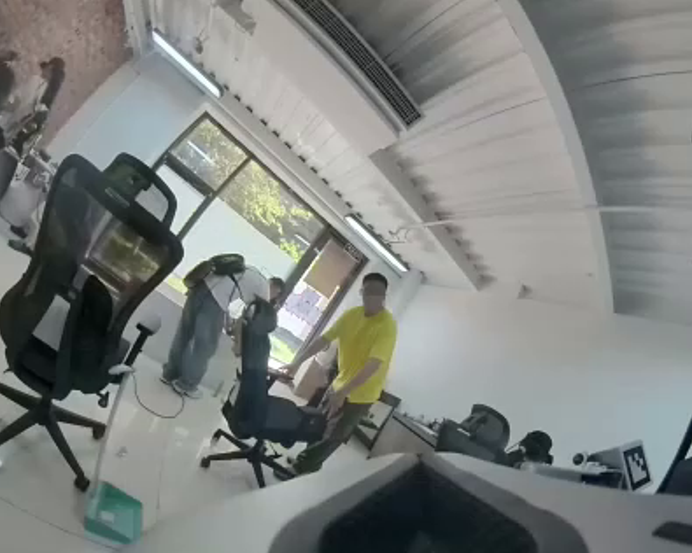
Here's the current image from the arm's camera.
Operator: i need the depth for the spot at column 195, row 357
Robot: From where the picture was taken, the spot at column 195, row 357 is about 2.97 m away.
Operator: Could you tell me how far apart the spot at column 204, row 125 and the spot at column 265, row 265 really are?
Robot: The actual distance between the spot at column 204, row 125 and the spot at column 265, row 265 is close to 3.19 m.
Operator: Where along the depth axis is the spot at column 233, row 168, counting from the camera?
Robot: The z-distance from the camera to the spot at column 233, row 168 is 5.53 m.
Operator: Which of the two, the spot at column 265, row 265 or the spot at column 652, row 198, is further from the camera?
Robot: Between the spot at column 265, row 265 and the spot at column 652, row 198, the more distant from the lens is the spot at column 265, row 265.
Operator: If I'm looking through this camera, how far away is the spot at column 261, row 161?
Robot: The depth at the spot at column 261, row 161 is 5.73 m.
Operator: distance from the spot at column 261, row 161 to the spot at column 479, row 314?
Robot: In the real scene, the spot at column 261, row 161 and the spot at column 479, row 314 are separated by 5.51 m, point to point.
